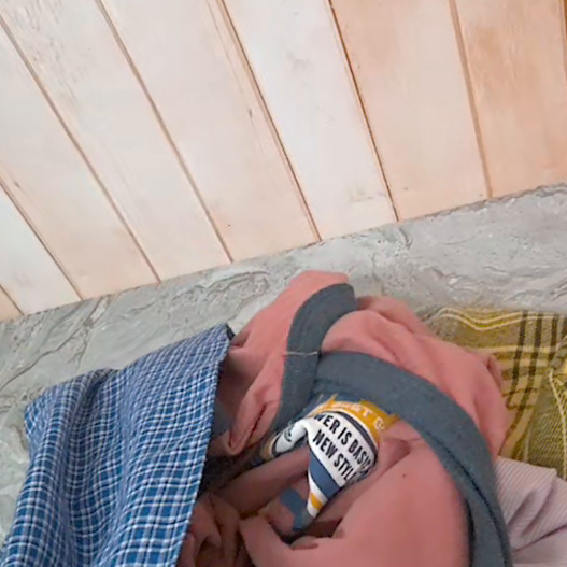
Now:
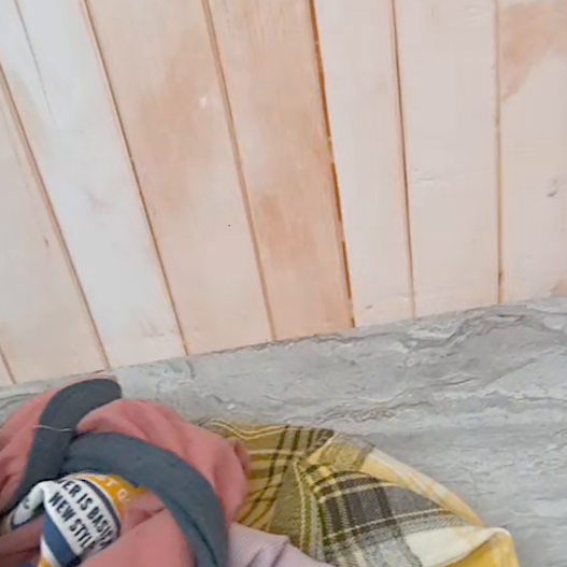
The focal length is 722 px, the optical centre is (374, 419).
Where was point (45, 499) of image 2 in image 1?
[308, 436]
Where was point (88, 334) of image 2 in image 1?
[297, 204]
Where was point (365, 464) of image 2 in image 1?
out of view
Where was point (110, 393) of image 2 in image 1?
[346, 301]
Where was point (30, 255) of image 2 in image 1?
[237, 128]
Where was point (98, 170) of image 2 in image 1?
[298, 25]
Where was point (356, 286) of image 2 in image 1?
out of view
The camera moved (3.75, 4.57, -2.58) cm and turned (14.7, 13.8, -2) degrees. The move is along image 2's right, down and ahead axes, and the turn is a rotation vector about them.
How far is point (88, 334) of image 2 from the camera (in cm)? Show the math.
In image 1: (297, 204)
Lens distortion: small, but non-square pixels can throw off triangulation
Depth ≈ 56.6 cm
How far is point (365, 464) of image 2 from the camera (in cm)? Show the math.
In image 1: out of view, so can't triangulate
Depth ≈ 36.7 cm
